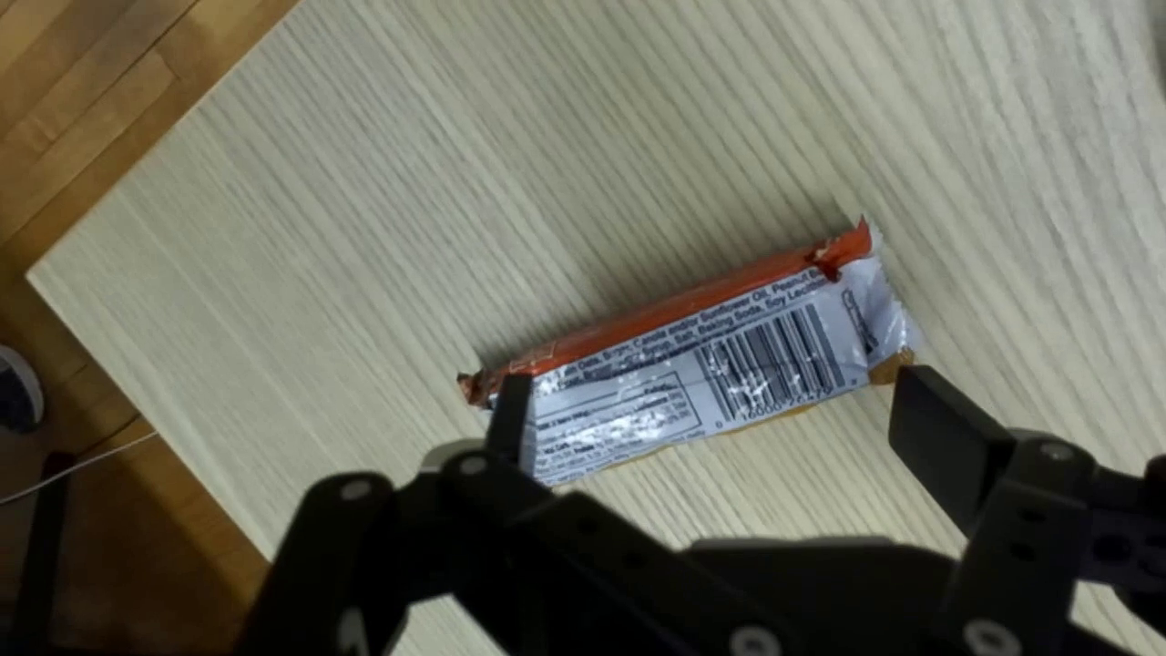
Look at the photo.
(1) The orange-and-silver snack bar — how wide is it in reality?
Solution: 3.9 centimeters
(2) Measure how far the table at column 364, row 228 and the orange-and-silver snack bar at column 687, row 369 are from each other.
Solution: 10.8 centimeters
(3) Work out whether the orange-and-silver snack bar or the table is the more distant one.
Solution: The table
